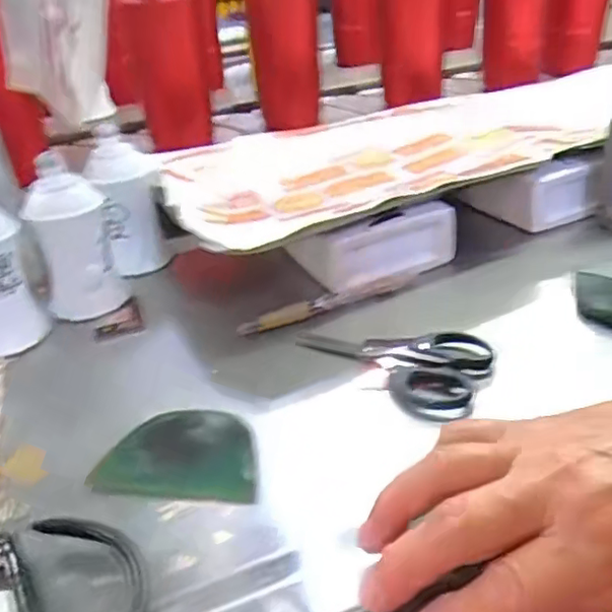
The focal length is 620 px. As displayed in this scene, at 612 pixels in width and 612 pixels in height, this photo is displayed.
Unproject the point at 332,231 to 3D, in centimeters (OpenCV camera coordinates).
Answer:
(1.9, -5.2, 43.6)

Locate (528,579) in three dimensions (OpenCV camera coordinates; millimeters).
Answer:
(75, 92, 211)

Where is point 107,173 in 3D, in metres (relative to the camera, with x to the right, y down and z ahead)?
(-0.156, -0.105, 0.491)

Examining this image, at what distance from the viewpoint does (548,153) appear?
0.54 metres

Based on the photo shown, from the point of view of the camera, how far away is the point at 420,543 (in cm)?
22.6

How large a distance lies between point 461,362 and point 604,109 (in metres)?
0.62

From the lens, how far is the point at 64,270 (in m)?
0.47

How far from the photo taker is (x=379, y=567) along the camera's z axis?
0.23m

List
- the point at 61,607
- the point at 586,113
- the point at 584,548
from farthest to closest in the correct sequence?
the point at 586,113 > the point at 61,607 > the point at 584,548

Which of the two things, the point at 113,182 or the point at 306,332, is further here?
the point at 113,182

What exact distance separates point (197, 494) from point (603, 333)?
27.1cm

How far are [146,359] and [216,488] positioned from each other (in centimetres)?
14.2

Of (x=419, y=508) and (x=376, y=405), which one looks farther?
(x=376, y=405)

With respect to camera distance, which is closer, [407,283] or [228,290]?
[407,283]

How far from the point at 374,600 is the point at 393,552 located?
0.02m

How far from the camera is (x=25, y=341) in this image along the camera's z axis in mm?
446

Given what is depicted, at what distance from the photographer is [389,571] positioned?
23.2 cm

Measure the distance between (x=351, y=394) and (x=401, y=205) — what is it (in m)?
0.15

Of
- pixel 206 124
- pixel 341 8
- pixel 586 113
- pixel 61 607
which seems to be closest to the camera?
pixel 61 607

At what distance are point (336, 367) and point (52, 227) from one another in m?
0.22

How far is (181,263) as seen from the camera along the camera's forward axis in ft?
1.81

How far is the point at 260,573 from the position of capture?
0.27 m

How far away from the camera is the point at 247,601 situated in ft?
0.83
